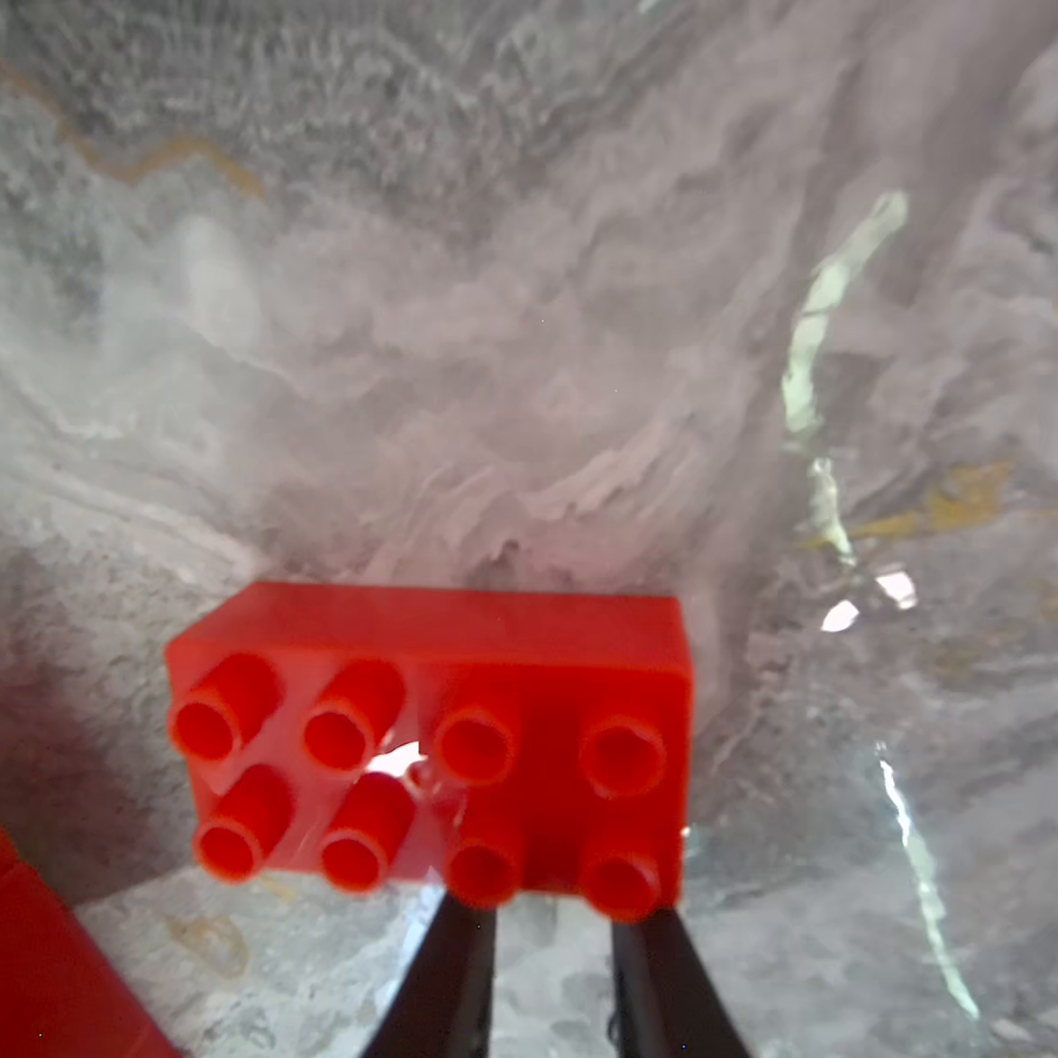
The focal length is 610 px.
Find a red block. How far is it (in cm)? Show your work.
Location: (538, 692)
Edges: (173, 741), (686, 760)
Apparent size = sqrt((686 - 173)**2 + (760 - 741)**2) = 513 px
True size ~ 6.0 cm
Depth = focal length * true size / apparent size = 610 * 6.0 / 513 = 7.1 cm
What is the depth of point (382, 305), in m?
0.08
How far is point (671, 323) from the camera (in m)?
0.07
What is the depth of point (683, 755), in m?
0.07
